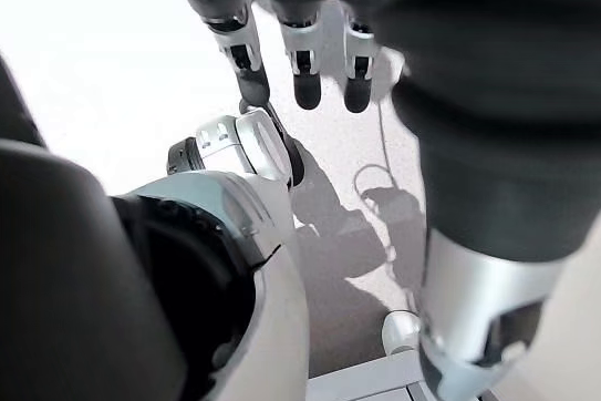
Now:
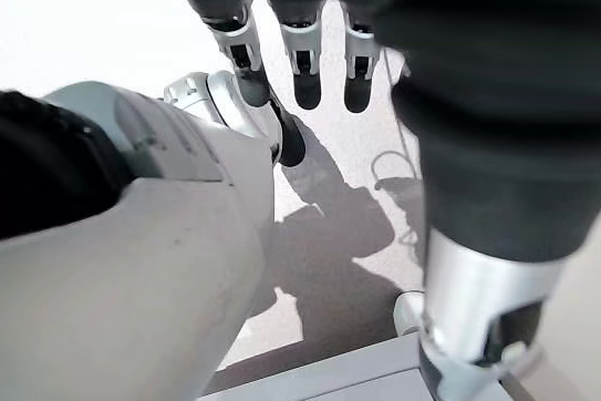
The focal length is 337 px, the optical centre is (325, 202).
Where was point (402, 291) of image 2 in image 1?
[390, 311]
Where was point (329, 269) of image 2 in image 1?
[321, 287]
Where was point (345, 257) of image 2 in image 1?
[337, 275]
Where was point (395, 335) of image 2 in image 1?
[384, 354]
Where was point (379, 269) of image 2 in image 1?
[368, 288]
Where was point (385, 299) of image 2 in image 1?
[374, 318]
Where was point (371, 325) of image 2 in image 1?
[360, 343]
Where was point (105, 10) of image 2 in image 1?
[116, 33]
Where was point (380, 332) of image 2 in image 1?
[369, 351]
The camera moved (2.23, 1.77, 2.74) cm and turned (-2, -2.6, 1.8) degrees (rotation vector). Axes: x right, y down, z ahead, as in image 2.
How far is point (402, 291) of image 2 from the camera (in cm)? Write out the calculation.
Match in image 1: (390, 311)
Lens distortion: small
With the camera's turn undone = (390, 311) rotated by (2, 2.6, -1.8) degrees = (408, 297)
Parallax in x = 408 - 402 = 6 px, too small to triangulate
Depth ≈ 77.6 cm
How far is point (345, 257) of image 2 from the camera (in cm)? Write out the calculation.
Match in image 1: (337, 275)
Lens distortion: small
With the camera's turn undone = (337, 275) rotated by (2, 2.6, -1.8) degrees = (354, 262)
Parallax in x = 354 - 345 = 9 px, too small to triangulate
Depth ≈ 75.8 cm
